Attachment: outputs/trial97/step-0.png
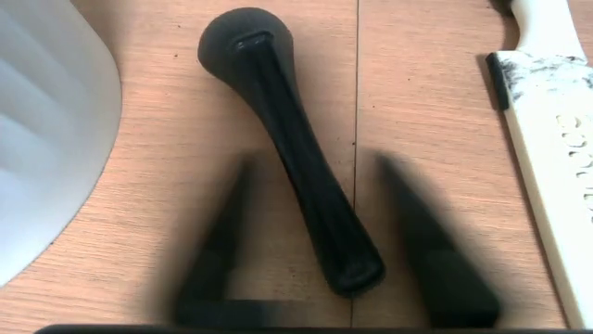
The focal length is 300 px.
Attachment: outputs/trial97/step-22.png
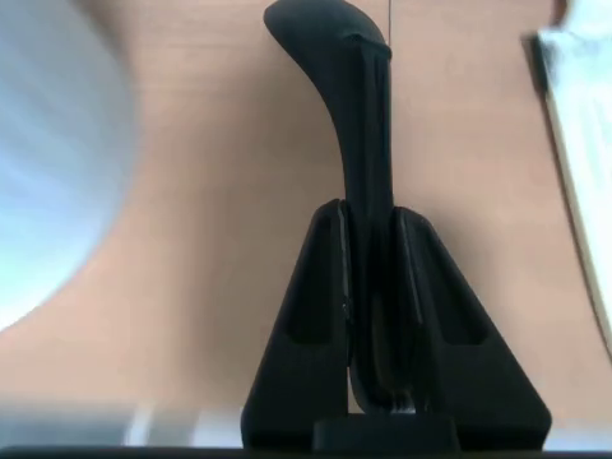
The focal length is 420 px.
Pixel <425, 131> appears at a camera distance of 20.7 centimetres.
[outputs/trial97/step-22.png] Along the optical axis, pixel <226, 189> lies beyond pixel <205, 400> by 2.7 centimetres.
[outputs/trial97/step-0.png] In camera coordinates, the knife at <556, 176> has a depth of 12.3 centimetres.
